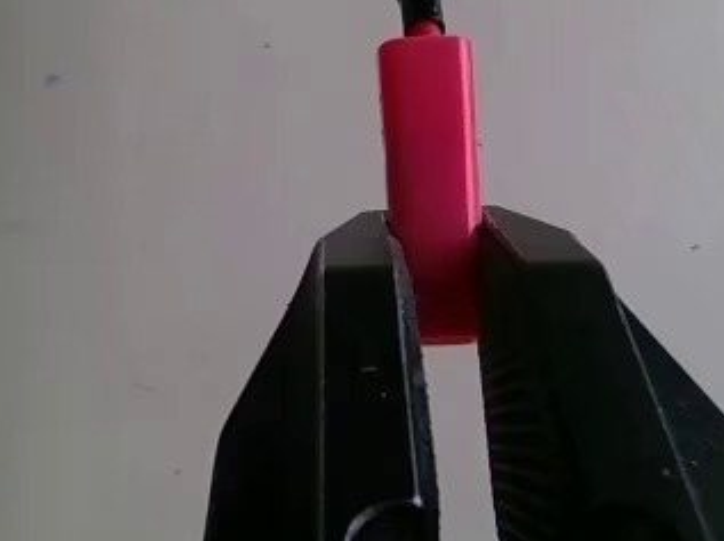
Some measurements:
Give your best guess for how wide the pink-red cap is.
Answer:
Probably around 0.010 m.
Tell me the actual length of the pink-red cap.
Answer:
Estimated 0.034 m.
